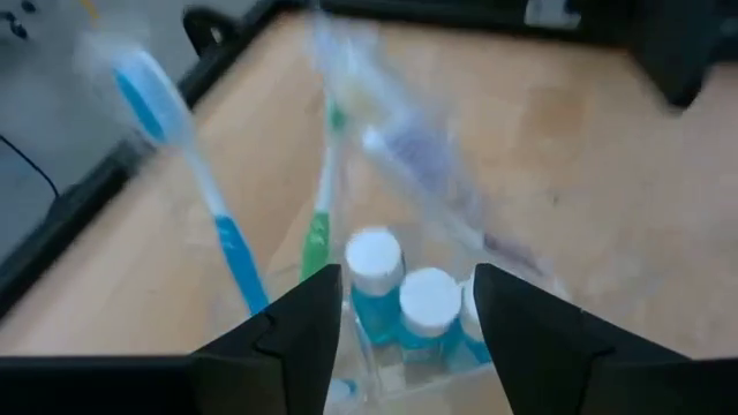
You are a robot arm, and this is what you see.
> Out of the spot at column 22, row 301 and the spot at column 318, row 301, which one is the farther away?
the spot at column 22, row 301
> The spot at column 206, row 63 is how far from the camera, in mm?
378mm
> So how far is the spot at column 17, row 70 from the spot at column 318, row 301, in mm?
2830mm
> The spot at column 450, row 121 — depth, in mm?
316mm
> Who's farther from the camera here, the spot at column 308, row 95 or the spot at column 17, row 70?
the spot at column 17, row 70
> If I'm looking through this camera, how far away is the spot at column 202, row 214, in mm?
289mm
